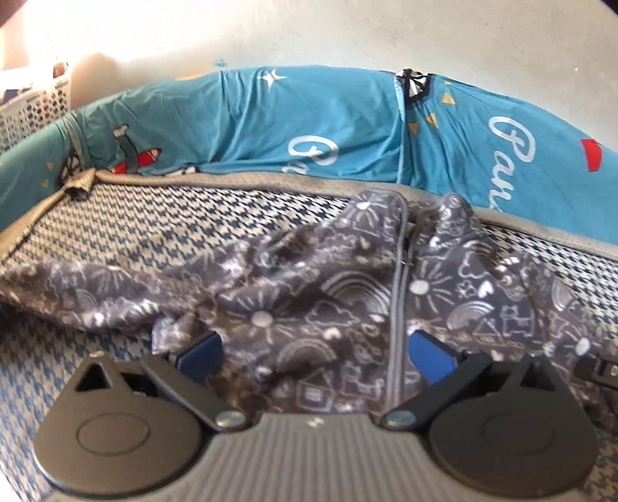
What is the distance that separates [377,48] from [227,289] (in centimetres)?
42.9

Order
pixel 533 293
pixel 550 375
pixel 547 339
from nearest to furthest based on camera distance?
1. pixel 550 375
2. pixel 547 339
3. pixel 533 293

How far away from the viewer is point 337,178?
39.6cm

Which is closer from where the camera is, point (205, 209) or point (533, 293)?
point (533, 293)

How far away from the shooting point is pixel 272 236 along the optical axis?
0.928 ft

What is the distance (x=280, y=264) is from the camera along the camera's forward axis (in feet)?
0.870

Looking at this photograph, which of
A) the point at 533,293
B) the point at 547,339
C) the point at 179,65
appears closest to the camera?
the point at 547,339

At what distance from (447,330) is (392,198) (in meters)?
0.142

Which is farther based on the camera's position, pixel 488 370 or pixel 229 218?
pixel 229 218

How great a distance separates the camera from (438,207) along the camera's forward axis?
300mm

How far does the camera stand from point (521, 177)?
0.334 meters

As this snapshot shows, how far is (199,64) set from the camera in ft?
1.408

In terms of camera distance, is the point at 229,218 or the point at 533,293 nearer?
the point at 533,293

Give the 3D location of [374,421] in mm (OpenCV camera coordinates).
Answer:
(14, 37, 60)

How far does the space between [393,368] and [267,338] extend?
96 mm

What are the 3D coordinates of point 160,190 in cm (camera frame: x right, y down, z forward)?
(-25.7, -12.7, 41.8)

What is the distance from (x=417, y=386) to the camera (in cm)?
18.6

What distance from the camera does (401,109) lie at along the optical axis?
13.13 inches

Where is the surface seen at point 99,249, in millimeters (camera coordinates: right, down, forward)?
(-296, -24, 313)

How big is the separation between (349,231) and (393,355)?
0.126m

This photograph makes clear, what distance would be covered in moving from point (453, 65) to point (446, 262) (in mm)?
347

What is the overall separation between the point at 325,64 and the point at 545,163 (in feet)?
1.276

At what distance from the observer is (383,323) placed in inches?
9.09
